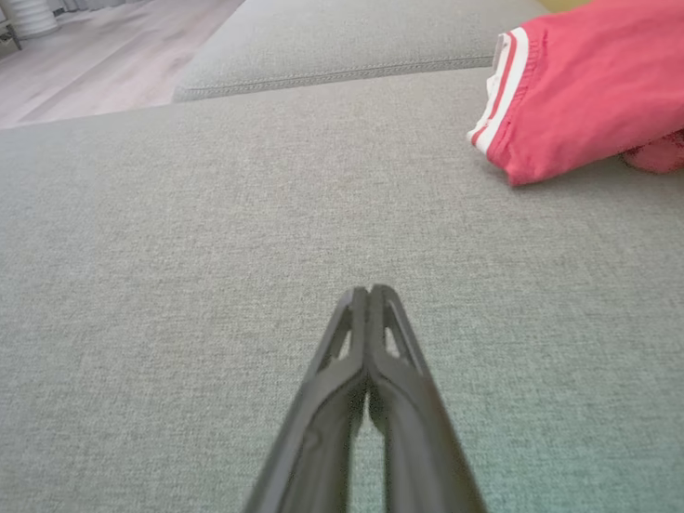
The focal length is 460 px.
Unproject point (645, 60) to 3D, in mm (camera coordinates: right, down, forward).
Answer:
(152, -98, 220)

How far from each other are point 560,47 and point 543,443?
215mm

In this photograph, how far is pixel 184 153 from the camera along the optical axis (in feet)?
1.000

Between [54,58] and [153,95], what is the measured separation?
3.663ft

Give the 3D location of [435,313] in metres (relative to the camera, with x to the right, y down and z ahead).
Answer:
(0.037, 0.023, 0.178)

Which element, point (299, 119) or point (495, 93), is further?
point (299, 119)

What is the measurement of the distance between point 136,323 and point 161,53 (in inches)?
89.33

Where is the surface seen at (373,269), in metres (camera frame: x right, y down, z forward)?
(0.014, 0.006, 0.199)

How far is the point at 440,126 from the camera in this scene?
29.2cm

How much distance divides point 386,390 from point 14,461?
0.512 feet

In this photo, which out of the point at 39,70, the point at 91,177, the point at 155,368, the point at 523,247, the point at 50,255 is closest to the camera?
the point at 155,368

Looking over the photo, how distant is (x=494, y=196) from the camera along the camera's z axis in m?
0.227

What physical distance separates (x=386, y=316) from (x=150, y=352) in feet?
0.415

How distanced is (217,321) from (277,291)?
27 millimetres

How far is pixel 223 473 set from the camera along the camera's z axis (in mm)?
147

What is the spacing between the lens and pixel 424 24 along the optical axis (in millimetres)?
589

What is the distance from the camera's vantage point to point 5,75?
2.223 meters

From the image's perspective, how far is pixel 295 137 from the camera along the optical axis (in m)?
0.305

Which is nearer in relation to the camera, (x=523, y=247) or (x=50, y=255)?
(x=523, y=247)

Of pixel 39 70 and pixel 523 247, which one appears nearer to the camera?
pixel 523 247

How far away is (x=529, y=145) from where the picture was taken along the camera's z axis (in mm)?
225

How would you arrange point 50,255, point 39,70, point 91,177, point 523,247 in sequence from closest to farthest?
point 523,247
point 50,255
point 91,177
point 39,70

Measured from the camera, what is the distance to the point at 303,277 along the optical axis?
0.658 feet
